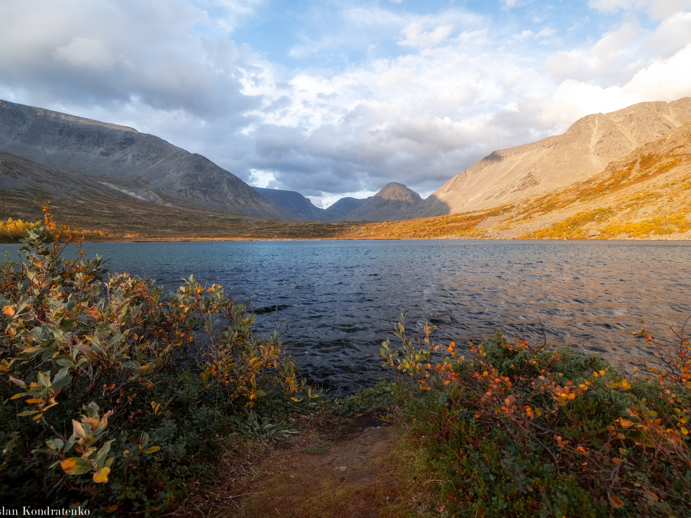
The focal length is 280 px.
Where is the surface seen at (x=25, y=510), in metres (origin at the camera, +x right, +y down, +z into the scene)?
(-3.42, 2.70, 3.09)

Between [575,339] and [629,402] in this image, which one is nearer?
[629,402]

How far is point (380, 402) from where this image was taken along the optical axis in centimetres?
892

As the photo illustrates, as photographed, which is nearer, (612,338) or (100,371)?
(100,371)

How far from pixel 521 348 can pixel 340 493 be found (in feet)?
20.2

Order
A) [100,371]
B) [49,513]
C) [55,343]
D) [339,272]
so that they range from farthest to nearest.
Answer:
[339,272]
[100,371]
[55,343]
[49,513]

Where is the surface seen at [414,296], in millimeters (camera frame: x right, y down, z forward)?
(6137, 3435, 25062)

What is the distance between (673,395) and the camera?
471cm

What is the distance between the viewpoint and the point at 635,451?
4.18 metres

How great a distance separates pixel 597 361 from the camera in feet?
24.5

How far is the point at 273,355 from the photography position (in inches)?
320

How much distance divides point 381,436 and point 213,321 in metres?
5.68

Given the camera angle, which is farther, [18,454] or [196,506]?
[196,506]

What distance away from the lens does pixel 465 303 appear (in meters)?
22.0

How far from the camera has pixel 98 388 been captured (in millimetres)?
5471

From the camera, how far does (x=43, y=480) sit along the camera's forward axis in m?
3.55

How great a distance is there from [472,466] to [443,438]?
988 mm

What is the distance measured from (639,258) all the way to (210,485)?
62.0 metres

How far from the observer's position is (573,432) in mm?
4489

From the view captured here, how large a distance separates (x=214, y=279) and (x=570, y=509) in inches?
1399

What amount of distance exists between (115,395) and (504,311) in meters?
21.0

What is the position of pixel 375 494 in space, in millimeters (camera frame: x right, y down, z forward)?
(543, 4221, 5053)

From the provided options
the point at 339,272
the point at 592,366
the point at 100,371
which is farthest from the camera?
the point at 339,272
